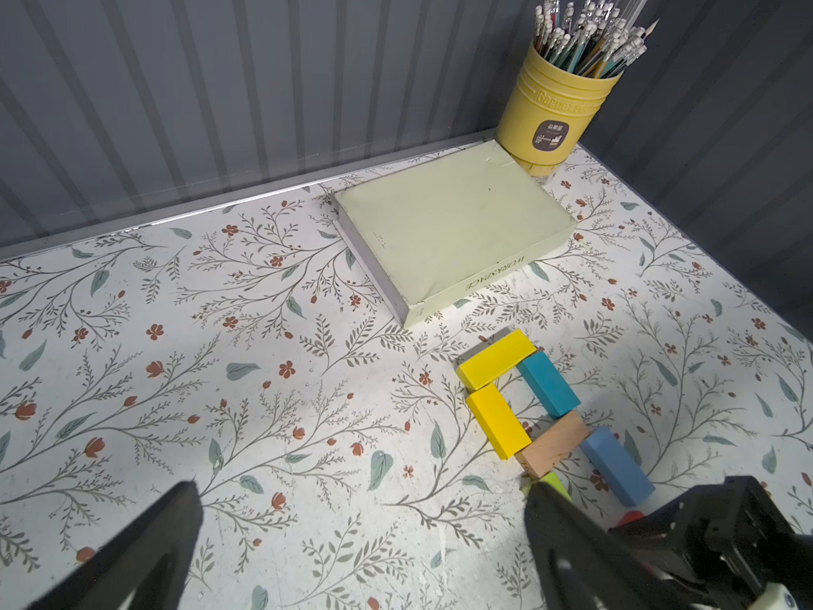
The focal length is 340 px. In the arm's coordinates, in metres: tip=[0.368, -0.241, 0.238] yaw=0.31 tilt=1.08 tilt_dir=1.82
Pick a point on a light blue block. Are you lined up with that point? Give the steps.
Light blue block: at (623, 475)
Going straight down, the gripper lands at: (330, 538)
Offset right in the image ≈ 0.263 m
Offset up in the image ≈ 0.043 m
Image right, in the arm's axes = (cos(yaw), sin(yaw)) = (cos(0.31), sin(0.31)) = (0.952, 0.305)
Image up, in the arm's axes = (-sin(yaw), cos(yaw)) = (-0.305, 0.952)
Move = offset right × image right + offset up × image up = 0.263 × (0.952, 0.305) + 0.043 × (-0.305, 0.952) = (0.237, 0.121) m
New position = tip + move = (0.368, -0.241) + (0.237, 0.121) = (0.605, -0.120) m
Length of the move = √(0.237² + 0.121²) = 0.266 m
Lined up (within 0.02 m)? 0.266 ≥ 0.02, so no
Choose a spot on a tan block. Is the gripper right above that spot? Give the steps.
Tan block: at (556, 443)
Going straight down, the gripper lands at: (330, 538)
Offset right in the image ≈ 0.207 m
Offset up in the image ≈ 0.068 m
Image right, in the arm's axes = (cos(yaw), sin(yaw)) = (cos(0.31), sin(0.31)) = (0.952, 0.305)
Image up, in the arm's axes = (-sin(yaw), cos(yaw)) = (-0.305, 0.952)
Move = offset right × image right + offset up × image up = 0.207 × (0.952, 0.305) + 0.068 × (-0.305, 0.952) = (0.176, 0.128) m
New position = tip + move = (0.368, -0.241) + (0.176, 0.128) = (0.544, -0.113) m
Length of the move = √(0.176² + 0.128²) = 0.218 m
Lined up (within 0.02 m)? 0.218 ≥ 0.02, so no
